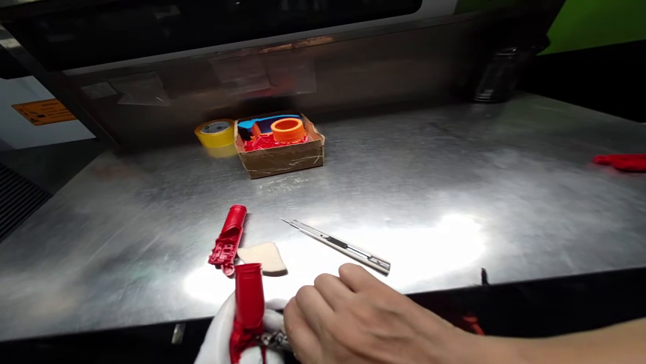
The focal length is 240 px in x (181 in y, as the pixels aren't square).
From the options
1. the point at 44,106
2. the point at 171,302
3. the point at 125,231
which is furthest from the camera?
the point at 44,106

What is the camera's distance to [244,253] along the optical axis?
31.8cm

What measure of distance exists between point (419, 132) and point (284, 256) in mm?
448

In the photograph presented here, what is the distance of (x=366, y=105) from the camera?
651 millimetres

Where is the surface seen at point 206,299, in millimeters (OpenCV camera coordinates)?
(-136, 178, 285)

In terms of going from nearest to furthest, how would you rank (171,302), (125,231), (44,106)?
(171,302) → (125,231) → (44,106)

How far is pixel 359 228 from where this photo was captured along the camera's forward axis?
359 millimetres

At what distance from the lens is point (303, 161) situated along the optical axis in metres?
0.449

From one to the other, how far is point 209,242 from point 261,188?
14.3 cm

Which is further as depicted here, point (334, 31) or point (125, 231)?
point (334, 31)

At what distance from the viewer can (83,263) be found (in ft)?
1.056

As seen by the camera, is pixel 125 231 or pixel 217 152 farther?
pixel 217 152

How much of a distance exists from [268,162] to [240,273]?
251 millimetres

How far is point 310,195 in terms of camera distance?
0.412 metres

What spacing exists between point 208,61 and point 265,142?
285 millimetres

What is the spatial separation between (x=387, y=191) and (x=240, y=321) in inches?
11.70

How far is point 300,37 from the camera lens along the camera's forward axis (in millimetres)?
477

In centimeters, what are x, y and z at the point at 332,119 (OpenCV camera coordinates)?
(2.7, -23.5, 66.7)

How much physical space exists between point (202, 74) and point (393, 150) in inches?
20.92

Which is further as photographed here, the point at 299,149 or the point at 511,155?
the point at 511,155

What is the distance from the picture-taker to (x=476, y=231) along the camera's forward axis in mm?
355

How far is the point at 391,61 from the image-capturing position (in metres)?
0.570

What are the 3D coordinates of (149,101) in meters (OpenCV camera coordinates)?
(-0.417, -0.257, 0.489)
